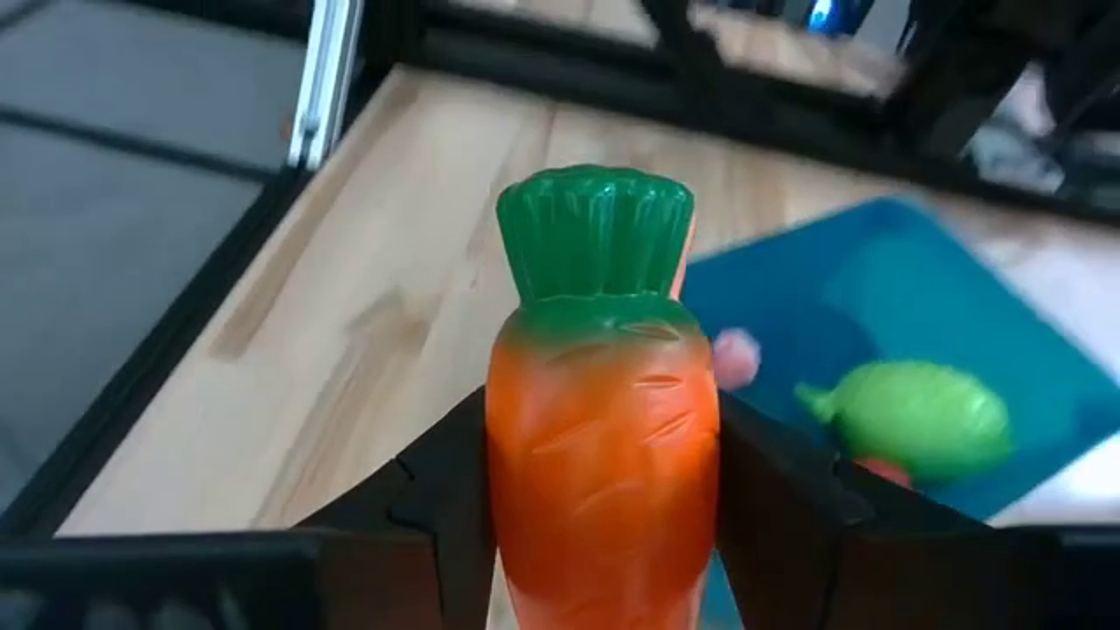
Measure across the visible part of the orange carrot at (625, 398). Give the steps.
Actual span ≈ 3.5 cm
Opposite edges: (485, 398), (716, 398)
Apparent span = 716 - 485 = 231 px
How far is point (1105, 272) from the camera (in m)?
0.346
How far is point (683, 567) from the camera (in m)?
0.083
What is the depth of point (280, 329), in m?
0.258
